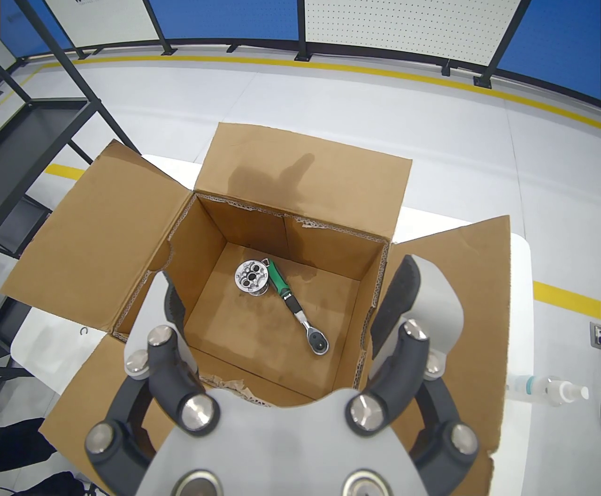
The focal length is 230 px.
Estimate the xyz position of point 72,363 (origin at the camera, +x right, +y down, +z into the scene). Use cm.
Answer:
(-41.8, 21.1, 41.7)

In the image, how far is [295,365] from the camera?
1.234 feet

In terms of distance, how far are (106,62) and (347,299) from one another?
354.7 centimetres

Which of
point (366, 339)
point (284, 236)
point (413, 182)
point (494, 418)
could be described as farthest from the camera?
point (413, 182)

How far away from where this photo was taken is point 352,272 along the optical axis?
1.329 ft

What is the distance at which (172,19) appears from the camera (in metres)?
1.878

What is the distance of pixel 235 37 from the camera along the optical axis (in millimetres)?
1912

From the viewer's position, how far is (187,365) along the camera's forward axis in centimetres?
7.6

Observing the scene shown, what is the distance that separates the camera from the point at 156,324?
86mm

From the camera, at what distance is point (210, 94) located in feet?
5.838

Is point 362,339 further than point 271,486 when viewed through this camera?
Yes

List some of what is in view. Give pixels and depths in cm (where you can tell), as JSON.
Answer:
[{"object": "bottle", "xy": [547, 388]}, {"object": "ratchet wrench", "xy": [296, 305], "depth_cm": 40.1}, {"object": "metal spool", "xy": [252, 279], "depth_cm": 39.9}, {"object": "open box", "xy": [329, 245], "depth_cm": 34.8}]

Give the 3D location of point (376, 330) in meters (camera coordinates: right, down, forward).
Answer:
(0.036, 0.033, 0.095)

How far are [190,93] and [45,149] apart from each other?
5.455 ft

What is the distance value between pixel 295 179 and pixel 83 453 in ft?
1.242

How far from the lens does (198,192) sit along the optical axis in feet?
1.163

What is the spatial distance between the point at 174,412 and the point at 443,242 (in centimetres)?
26.2

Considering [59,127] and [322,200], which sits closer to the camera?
[322,200]
